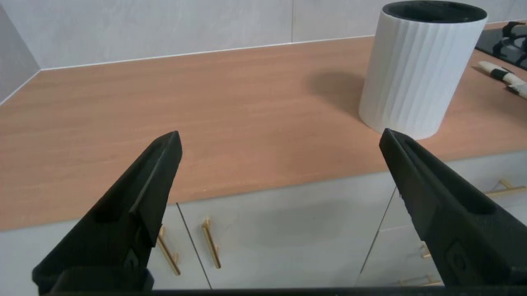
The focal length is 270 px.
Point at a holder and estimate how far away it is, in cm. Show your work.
Pixel: (420, 70)
Edge pixels: (371, 56), (460, 76)
Span in the image = sqrt((460 - 371)**2 + (76 - 56)**2) = 91 px
Real span ~ 13.7 cm
Distance from the camera = focal length * real span / span in the image = 270 * 13.7 / 91 = 40.6 cm
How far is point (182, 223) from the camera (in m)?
0.424
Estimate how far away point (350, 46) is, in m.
0.837
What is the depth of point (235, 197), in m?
0.397
